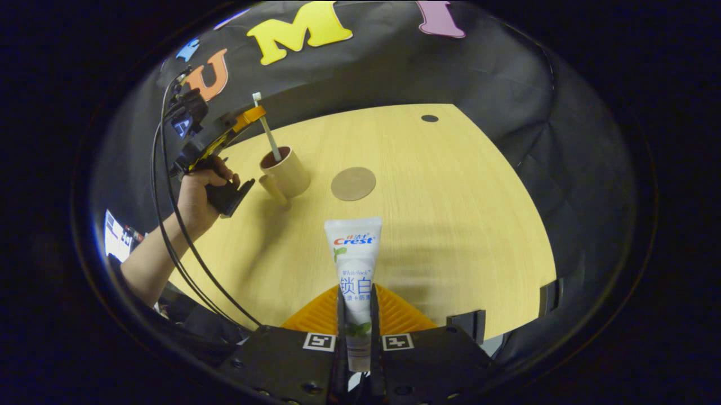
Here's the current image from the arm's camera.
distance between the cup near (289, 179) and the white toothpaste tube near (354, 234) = 26.7 cm.
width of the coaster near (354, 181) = 9.2 cm.
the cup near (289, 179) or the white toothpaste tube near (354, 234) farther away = The cup.
